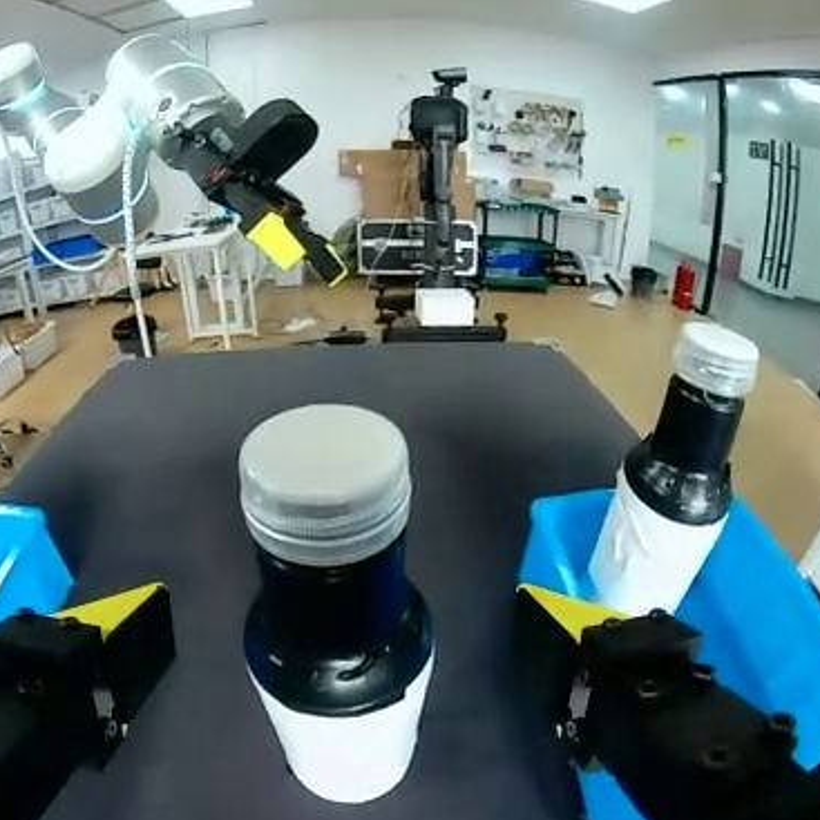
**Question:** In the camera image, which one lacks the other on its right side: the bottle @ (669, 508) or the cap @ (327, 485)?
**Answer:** The bottle

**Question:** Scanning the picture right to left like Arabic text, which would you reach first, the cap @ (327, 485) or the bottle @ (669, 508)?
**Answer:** The bottle

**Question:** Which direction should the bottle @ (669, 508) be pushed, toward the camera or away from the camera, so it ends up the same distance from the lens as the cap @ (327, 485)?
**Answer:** Toward the camera

